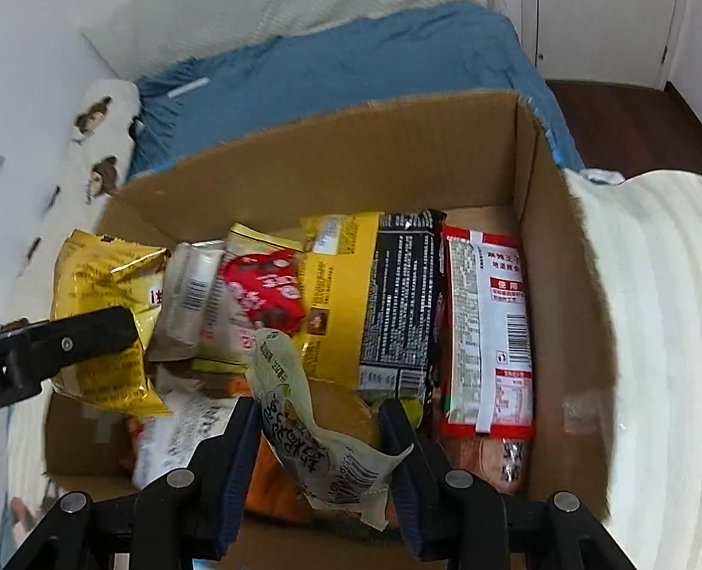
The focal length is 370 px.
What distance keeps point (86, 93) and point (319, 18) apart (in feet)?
2.996

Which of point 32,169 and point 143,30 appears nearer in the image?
point 32,169

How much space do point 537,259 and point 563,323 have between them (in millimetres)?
56

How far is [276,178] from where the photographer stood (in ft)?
0.836

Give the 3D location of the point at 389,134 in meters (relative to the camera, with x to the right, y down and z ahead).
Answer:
(0.024, -0.091, 0.211)

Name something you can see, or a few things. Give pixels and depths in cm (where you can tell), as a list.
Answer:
- cardboard box (549, 265): 18.2 cm
- striped cream blanket (681, 356)
- clear-wrapped bun packet (314, 427)

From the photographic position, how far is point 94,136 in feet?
3.082

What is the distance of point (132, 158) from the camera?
1.015 metres

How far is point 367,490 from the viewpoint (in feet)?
0.287

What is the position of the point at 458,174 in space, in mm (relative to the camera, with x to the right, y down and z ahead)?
(73, -75, 236)

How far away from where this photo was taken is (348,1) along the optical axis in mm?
1021

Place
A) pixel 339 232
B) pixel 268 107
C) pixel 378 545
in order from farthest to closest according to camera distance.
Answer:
1. pixel 268 107
2. pixel 339 232
3. pixel 378 545

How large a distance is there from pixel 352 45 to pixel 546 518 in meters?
1.223

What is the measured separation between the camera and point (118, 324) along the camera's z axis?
0.410ft

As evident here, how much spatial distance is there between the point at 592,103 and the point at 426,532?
185.6 centimetres

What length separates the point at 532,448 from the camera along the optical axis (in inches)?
7.26

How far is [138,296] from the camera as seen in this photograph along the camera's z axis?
136 millimetres

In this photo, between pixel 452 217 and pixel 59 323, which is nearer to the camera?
pixel 59 323
